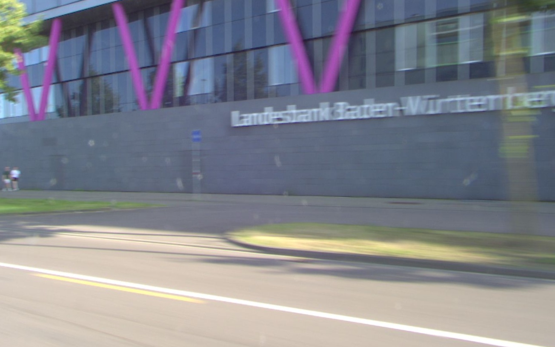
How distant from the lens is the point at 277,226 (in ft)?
35.7

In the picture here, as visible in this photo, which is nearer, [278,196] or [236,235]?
[236,235]

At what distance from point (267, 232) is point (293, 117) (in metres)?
12.1

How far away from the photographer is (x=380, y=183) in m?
19.7

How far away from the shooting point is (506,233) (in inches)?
397

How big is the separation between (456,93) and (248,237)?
13.1 meters

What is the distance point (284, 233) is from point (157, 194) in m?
16.0

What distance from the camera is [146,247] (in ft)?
28.5

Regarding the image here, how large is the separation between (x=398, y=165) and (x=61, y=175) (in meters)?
22.6

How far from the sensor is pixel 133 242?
951 cm

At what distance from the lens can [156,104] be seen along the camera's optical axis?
25.1 metres

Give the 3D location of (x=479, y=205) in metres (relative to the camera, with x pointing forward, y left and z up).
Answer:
(16.16, -7.43, -1.15)

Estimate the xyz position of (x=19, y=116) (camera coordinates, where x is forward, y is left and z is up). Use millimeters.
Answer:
(34129, 22090, 4752)

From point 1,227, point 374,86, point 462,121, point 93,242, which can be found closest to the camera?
point 93,242

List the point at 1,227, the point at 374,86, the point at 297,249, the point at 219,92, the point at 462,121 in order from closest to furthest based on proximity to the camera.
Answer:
1. the point at 297,249
2. the point at 1,227
3. the point at 462,121
4. the point at 374,86
5. the point at 219,92

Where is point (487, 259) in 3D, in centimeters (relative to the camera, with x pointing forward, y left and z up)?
(729, -349, -139)

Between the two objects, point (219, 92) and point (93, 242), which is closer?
point (93, 242)

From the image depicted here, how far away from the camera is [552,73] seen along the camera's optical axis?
17153 millimetres

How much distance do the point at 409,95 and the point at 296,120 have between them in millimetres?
5335

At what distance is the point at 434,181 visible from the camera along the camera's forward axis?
743 inches

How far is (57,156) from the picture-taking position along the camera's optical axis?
1121 inches

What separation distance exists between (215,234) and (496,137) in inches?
521

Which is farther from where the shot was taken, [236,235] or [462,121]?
[462,121]
